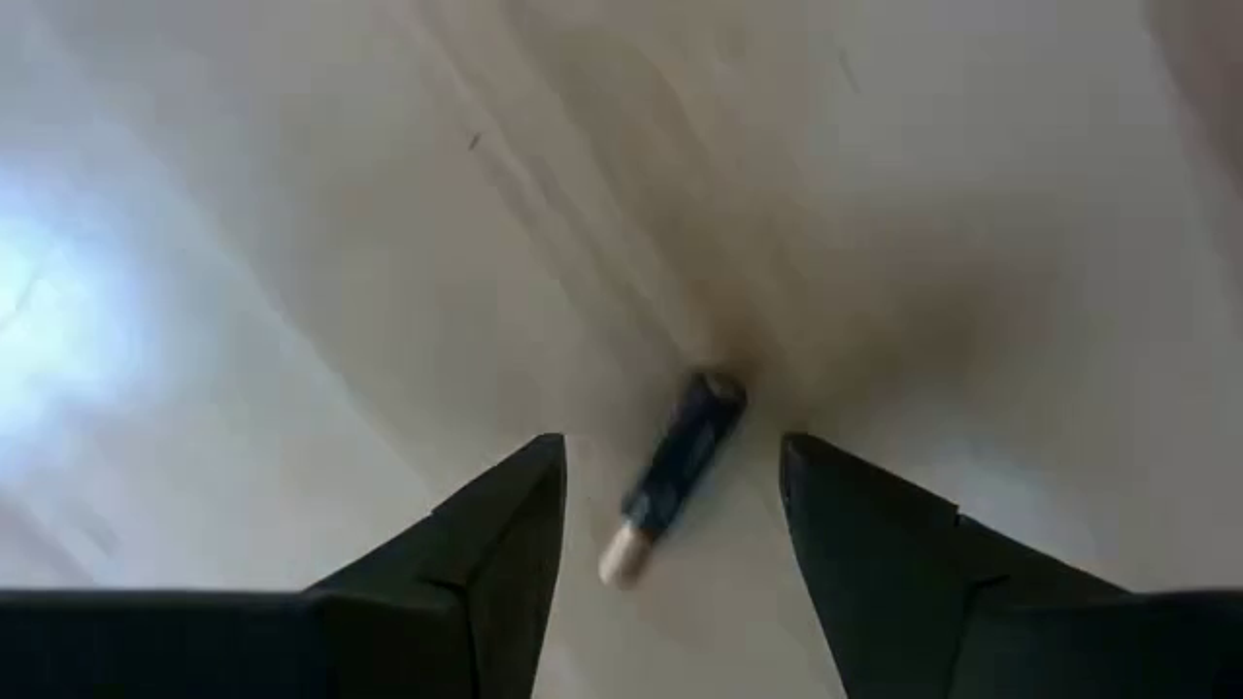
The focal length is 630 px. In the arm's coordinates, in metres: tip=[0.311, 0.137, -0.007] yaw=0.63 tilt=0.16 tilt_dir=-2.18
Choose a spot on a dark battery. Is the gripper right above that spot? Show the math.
Dark battery: pixel (676, 472)
Where the gripper would land: (684, 464)
Error right in the image ≈ -0.001 m
Error up in the image ≈ -0.002 m
Image right, in the arm's axes = (cos(yaw), sin(yaw)) = (cos(0.63), sin(0.63)) = (0.808, 0.589)
Image up, in the arm's axes = (-sin(yaw), cos(yaw)) = (-0.589, 0.808)
Move = error right × image right + error up × image up = -0.001 × (0.808, 0.589) + (-0.002) × (-0.589, 0.808) = (0.000, -0.002) m
Goal = tip + move = (0.311, 0.137) + (0.000, -0.002) = (0.311, 0.135) m
Distance to move = √(0.000² + (-0.002)²) = 0.002 m
Lined up (within 0.02 m)? 0.002 < 0.02, so yes
